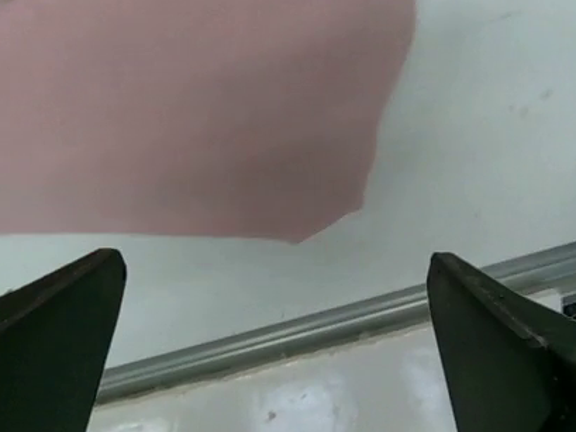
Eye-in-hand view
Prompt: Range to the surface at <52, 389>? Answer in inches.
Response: about 4.4 inches

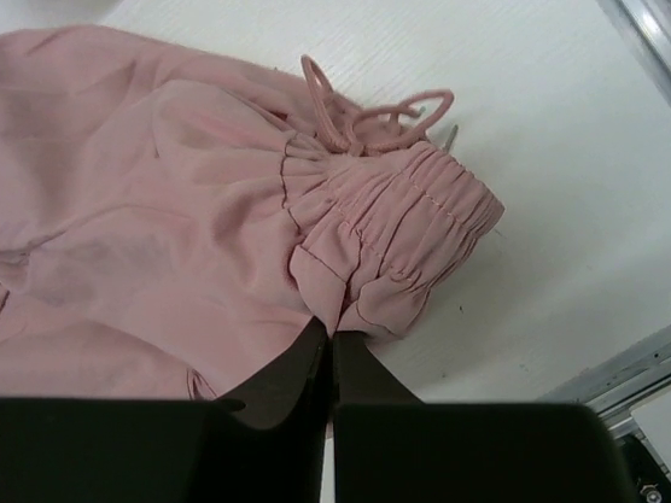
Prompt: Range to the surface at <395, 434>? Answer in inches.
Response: about 1.2 inches

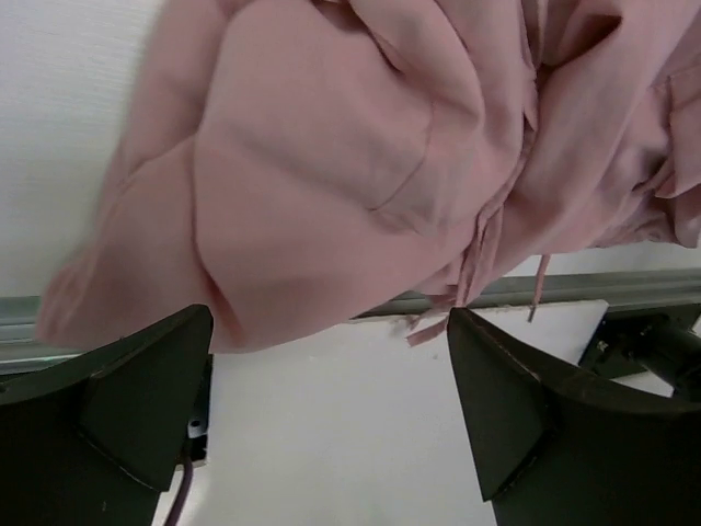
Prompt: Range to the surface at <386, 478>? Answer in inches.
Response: about 17.6 inches

